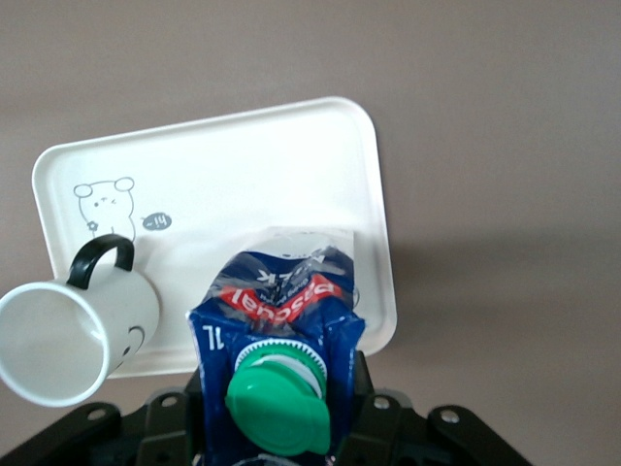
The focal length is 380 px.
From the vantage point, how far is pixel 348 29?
0.305 m

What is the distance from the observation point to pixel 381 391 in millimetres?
121

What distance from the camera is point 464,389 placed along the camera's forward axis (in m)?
0.338

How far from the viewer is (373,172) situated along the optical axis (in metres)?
0.311

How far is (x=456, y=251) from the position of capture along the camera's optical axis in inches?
12.67

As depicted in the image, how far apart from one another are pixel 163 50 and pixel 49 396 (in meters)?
0.300

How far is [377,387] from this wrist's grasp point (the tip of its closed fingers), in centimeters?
21.2

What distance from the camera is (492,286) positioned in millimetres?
323

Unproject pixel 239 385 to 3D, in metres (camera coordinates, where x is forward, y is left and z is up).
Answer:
(0.117, 0.023, -0.047)

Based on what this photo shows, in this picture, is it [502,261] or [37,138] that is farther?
[37,138]

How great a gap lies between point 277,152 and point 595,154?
0.849 feet

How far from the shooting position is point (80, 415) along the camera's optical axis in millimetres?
105

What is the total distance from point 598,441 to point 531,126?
28.4 centimetres

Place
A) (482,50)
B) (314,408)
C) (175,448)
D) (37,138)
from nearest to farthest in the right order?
(175,448)
(314,408)
(482,50)
(37,138)

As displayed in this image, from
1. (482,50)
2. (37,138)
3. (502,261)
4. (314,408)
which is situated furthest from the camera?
(37,138)

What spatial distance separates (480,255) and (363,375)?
0.227m

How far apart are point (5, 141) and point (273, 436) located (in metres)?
0.390

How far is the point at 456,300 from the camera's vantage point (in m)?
0.328

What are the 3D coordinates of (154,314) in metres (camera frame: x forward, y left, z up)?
(0.346, 0.146, -0.074)

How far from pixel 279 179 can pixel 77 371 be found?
24.1 cm

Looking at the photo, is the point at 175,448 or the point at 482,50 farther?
the point at 482,50

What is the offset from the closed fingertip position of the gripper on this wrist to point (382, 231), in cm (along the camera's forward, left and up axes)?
(15.4, -7.0, 6.2)

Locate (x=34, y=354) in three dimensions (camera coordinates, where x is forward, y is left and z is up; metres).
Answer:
(0.311, 0.233, -0.101)

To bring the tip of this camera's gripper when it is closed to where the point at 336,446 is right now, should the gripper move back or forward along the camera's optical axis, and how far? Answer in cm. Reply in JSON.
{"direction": "back", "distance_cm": 4.2}

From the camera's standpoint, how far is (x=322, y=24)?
12.07 inches

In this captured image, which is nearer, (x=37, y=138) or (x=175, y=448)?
(x=175, y=448)

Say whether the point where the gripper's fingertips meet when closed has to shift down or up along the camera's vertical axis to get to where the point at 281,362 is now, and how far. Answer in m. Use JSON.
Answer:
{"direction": "up", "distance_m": 0.019}
